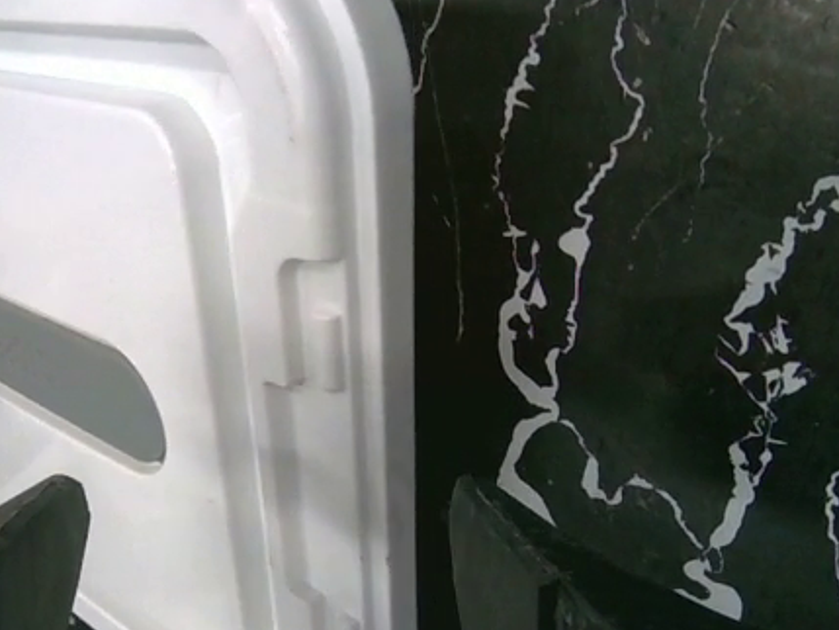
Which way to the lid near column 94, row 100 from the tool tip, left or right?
Left
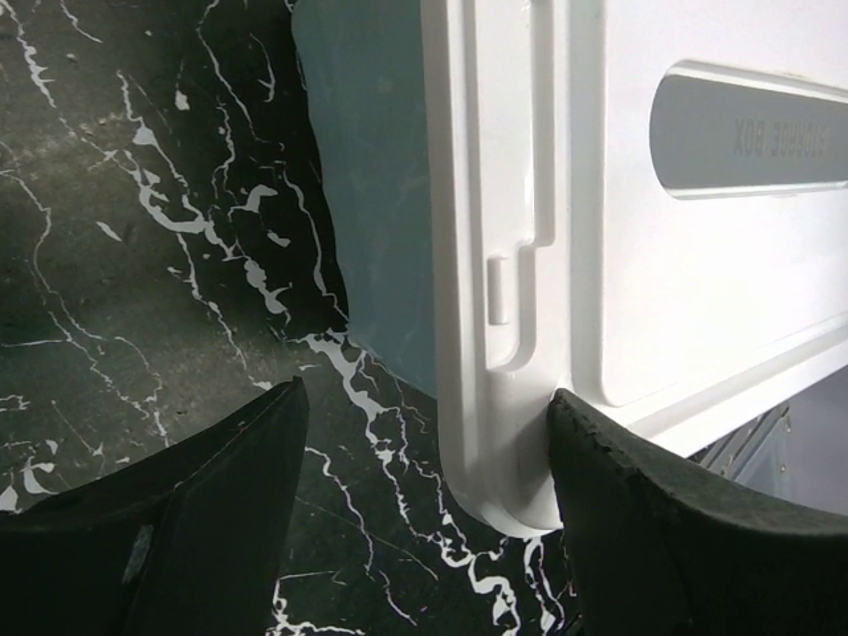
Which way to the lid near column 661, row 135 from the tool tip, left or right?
Right
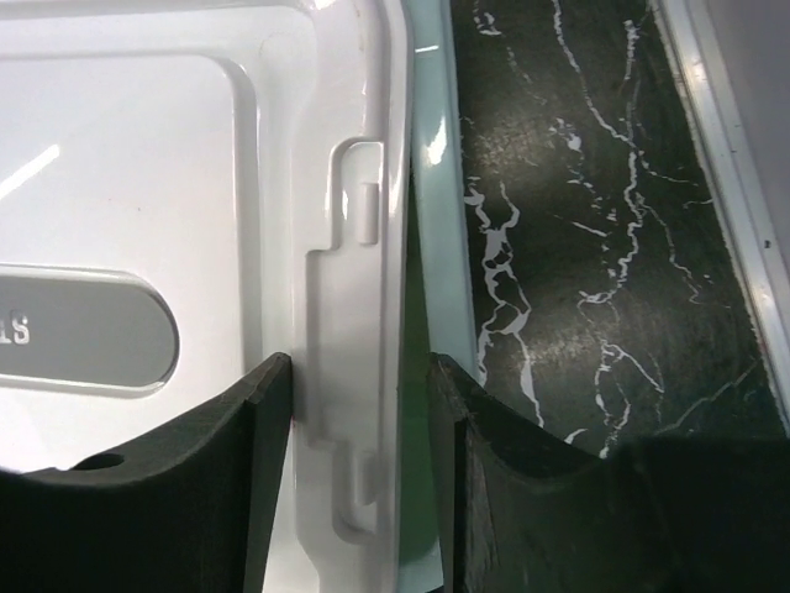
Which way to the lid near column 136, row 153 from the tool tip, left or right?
Left
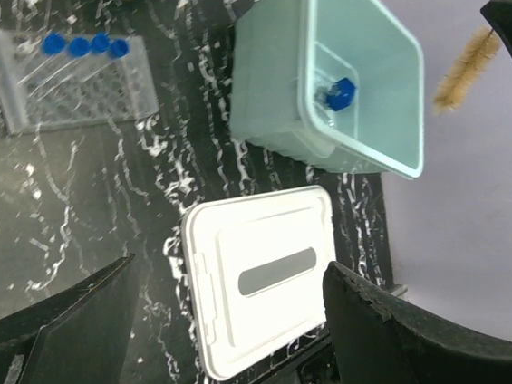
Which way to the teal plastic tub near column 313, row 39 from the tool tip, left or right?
Right
